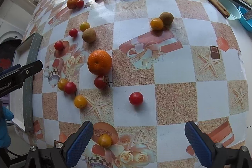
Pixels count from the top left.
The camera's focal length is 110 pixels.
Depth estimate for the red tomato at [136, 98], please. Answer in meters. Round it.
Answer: 0.15
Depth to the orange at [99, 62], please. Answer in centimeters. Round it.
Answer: 14
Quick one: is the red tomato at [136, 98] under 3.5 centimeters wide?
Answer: yes
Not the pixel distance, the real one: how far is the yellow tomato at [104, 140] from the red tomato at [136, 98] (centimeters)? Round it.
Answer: 8
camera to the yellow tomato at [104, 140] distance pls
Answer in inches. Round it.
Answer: 6
